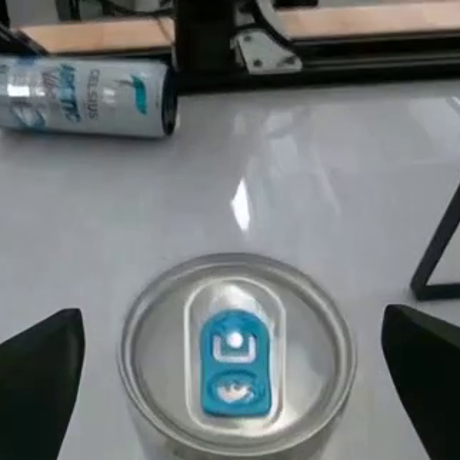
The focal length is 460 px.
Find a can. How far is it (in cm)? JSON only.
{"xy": [40, 93], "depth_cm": 35.6}
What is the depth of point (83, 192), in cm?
35.1
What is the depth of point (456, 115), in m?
0.402
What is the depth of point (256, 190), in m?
0.344
